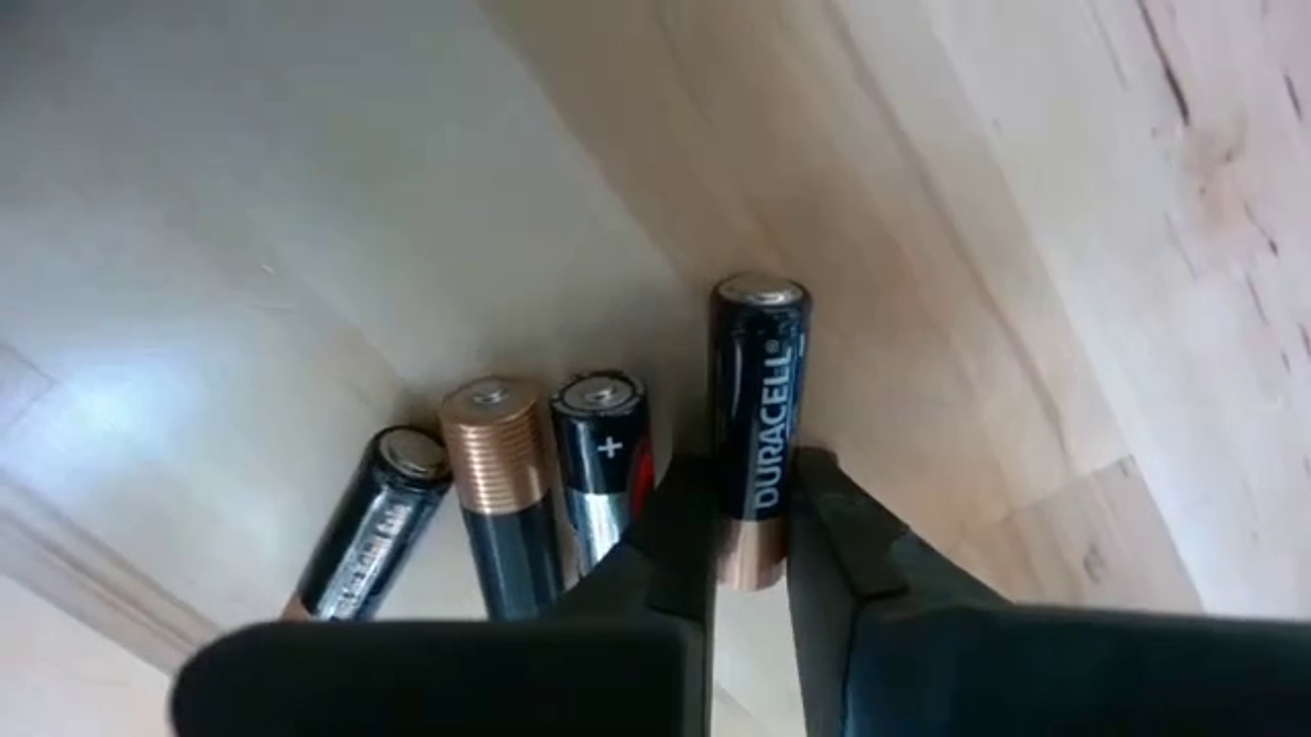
Prompt: In image pixel coordinates, with x growing rightward, does the dark Duracell battery seen at (758,304) have a larger x value than the dark copper-ended battery seen at (488,408)?
Response: Yes.

Prompt: Which way, left or right, should the view swing so the shot moves off the dark copper-ended battery seen at (488,408) and onto the dark Duracell battery seen at (758,304)?
Response: Right.

